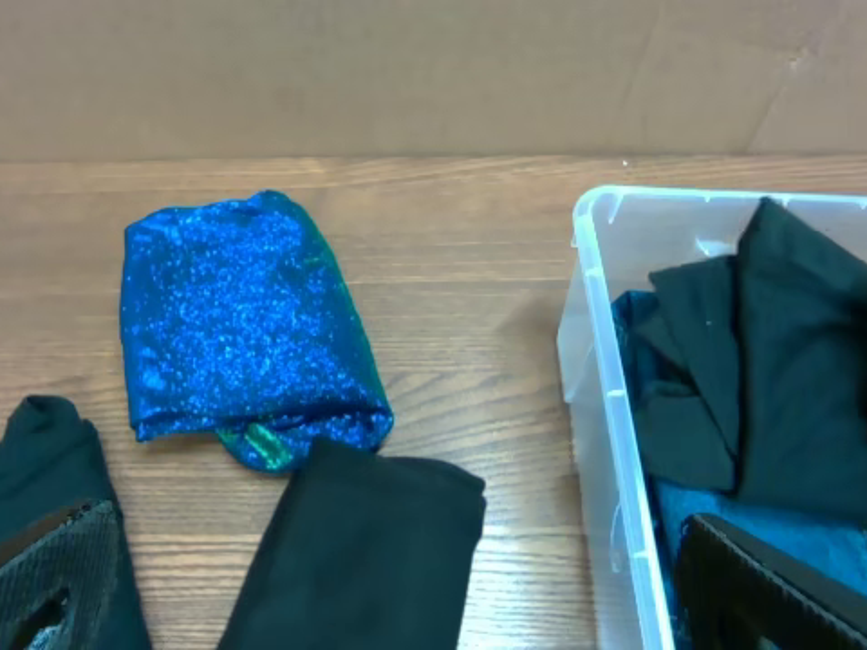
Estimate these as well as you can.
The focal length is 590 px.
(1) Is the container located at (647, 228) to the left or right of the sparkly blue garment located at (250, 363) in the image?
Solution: right
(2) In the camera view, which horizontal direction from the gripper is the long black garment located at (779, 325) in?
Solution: right
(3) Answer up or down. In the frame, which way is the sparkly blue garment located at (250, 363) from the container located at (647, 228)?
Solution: down
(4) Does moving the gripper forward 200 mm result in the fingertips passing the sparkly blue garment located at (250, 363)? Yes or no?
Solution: no
